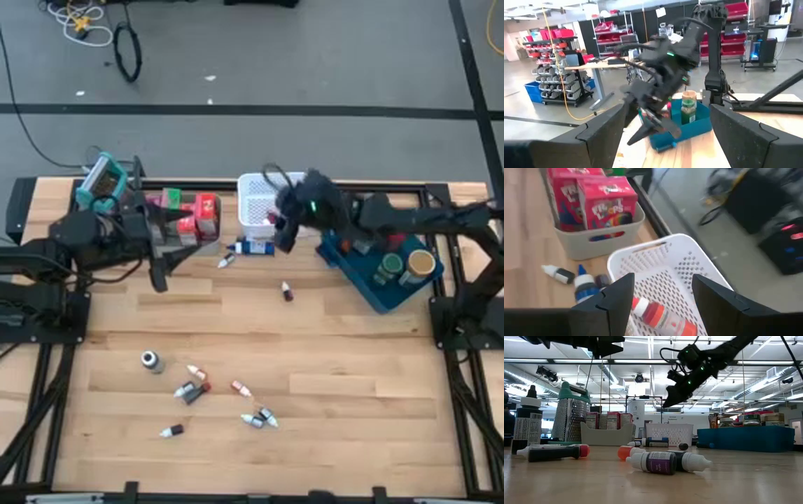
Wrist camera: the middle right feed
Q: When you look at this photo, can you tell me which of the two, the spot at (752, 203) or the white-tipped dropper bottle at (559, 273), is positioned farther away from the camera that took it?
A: The spot at (752, 203).
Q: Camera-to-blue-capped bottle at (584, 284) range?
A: Approx. 0.22 m.
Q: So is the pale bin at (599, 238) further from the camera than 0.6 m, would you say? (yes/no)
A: No.
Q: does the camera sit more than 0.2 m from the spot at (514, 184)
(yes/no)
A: Yes.
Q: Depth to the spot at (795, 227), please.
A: Approx. 1.60 m.
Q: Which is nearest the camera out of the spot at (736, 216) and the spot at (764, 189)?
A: The spot at (764, 189).
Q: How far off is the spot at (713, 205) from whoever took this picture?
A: Approx. 2.09 m.
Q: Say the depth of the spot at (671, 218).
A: Approx. 1.73 m.
